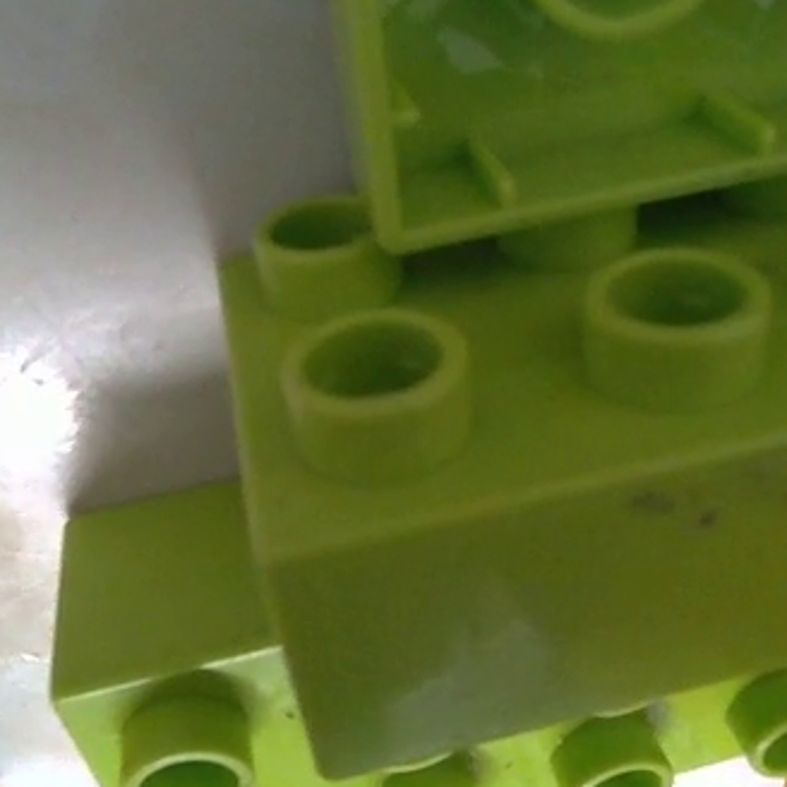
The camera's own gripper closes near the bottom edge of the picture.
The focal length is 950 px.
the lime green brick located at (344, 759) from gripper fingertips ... 4.4 cm
